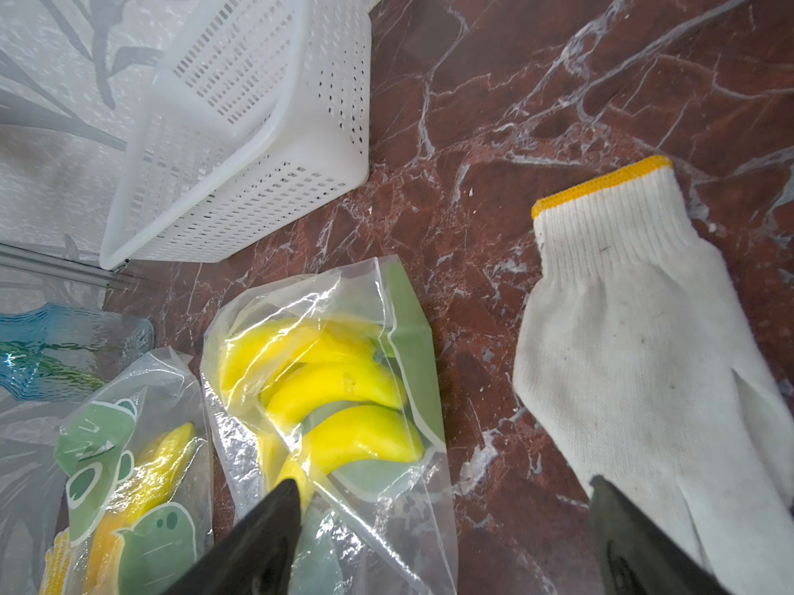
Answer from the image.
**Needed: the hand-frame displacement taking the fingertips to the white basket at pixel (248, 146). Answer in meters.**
left by 0.125; up by 0.074; forward by 0.168

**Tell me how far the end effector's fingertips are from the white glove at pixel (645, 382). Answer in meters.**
0.106

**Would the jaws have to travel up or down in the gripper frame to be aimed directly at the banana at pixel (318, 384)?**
down

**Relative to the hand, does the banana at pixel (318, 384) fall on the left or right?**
left

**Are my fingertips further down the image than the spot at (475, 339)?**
yes

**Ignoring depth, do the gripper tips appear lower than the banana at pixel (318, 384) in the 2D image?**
yes

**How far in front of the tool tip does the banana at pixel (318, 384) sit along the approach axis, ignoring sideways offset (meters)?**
0.121

